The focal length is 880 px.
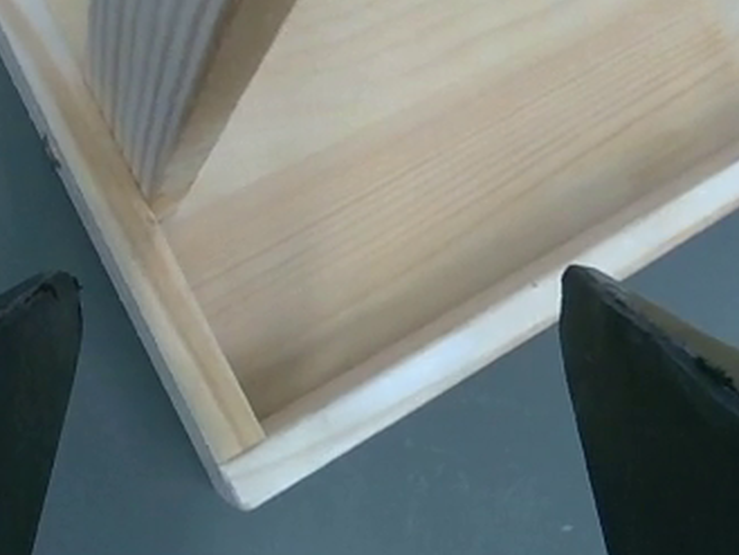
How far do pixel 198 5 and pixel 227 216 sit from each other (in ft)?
0.62

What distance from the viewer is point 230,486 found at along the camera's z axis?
0.27 metres

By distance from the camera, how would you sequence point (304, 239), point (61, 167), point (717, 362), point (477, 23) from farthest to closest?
point (477, 23) → point (304, 239) → point (61, 167) → point (717, 362)

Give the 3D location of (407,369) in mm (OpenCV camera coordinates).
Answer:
(12, 29, 291)

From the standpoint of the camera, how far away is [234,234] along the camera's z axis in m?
0.33

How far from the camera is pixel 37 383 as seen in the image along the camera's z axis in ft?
0.42

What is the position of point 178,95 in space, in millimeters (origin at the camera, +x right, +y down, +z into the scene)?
(-40, -38, 178)

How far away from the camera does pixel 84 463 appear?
1.002 feet

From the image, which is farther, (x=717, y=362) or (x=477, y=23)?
(x=477, y=23)

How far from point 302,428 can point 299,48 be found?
153 mm

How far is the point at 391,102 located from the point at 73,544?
0.662ft

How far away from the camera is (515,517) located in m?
0.35

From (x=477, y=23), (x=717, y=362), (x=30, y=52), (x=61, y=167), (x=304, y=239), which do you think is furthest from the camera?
(x=477, y=23)

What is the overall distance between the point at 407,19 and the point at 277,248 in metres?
0.11

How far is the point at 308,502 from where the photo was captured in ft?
1.08

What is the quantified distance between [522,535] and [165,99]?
236 mm

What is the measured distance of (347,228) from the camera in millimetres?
340

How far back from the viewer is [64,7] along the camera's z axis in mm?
315

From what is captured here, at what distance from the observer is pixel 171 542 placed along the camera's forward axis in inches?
12.29

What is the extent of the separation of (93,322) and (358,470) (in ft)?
0.37

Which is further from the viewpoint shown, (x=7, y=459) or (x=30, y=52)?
(x=30, y=52)

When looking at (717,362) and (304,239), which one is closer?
(717,362)

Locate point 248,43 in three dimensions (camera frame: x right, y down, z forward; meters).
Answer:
(-0.021, -0.041, 0.150)
